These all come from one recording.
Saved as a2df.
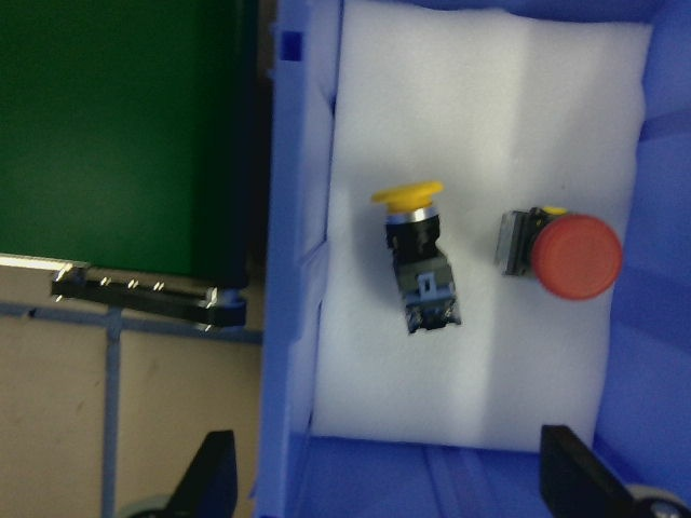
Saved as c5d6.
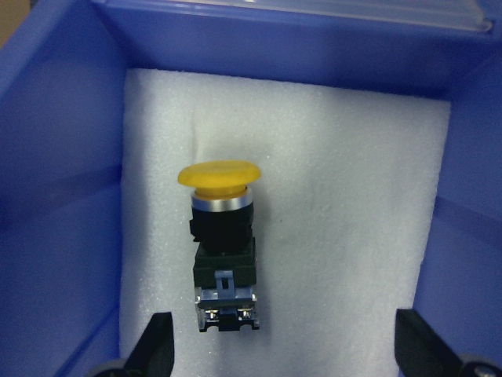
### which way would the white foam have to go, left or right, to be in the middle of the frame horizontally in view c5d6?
left

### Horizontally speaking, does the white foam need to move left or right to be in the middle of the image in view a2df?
left

